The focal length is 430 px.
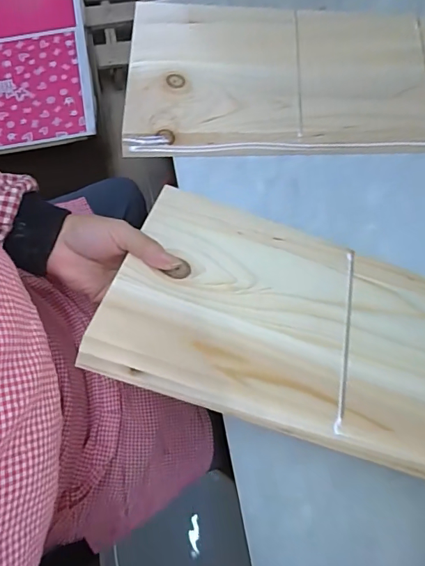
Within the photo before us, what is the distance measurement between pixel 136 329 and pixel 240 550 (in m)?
0.494

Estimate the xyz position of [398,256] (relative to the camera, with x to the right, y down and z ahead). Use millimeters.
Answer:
(187, -27, 488)

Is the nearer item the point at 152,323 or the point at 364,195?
the point at 152,323

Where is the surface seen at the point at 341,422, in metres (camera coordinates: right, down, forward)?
(0.089, 0.103, 0.335)

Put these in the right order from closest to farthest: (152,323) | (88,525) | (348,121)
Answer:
(152,323) < (88,525) < (348,121)

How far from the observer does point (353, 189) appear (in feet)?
1.655

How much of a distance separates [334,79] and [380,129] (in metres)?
0.079

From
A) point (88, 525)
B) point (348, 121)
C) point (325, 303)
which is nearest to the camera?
point (325, 303)

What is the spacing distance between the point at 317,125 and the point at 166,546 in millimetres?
646

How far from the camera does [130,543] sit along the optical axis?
678mm

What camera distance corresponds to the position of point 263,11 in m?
0.556

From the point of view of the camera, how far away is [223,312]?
368 mm

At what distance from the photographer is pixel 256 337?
0.360 m

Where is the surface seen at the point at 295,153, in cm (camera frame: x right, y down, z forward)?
(8.6, -14.7, 50.8)

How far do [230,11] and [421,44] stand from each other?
22.7 centimetres

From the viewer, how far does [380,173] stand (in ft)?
1.677

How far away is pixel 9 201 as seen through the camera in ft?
1.141

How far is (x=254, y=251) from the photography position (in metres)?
0.422

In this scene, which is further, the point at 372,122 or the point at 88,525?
the point at 372,122

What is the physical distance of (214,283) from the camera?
38.6 cm

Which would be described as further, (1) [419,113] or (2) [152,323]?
(1) [419,113]

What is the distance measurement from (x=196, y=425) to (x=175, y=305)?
0.233 metres

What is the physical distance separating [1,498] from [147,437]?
0.321 metres
